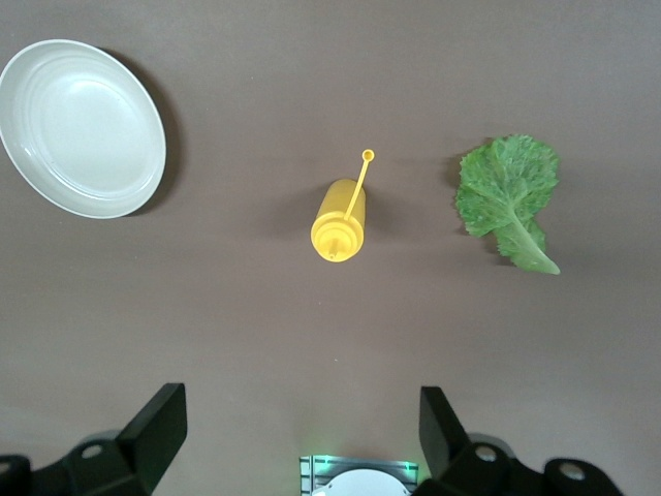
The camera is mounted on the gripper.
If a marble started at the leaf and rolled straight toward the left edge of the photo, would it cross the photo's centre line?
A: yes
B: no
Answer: A
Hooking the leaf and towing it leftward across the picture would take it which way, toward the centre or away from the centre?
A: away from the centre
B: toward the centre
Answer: B
